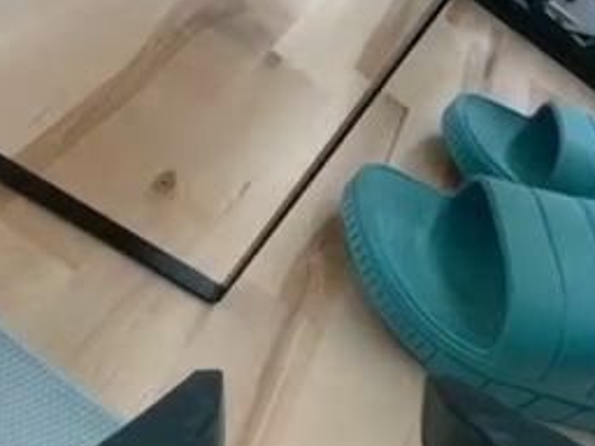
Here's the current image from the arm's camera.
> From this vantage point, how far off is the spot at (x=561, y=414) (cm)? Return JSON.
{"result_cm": 30.5}
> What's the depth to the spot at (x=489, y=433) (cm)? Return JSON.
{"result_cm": 8.4}
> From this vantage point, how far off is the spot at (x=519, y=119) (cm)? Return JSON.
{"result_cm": 41.7}
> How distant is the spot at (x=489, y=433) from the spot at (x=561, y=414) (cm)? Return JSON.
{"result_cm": 24.3}
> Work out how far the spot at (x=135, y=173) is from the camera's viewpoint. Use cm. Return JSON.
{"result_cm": 27.6}
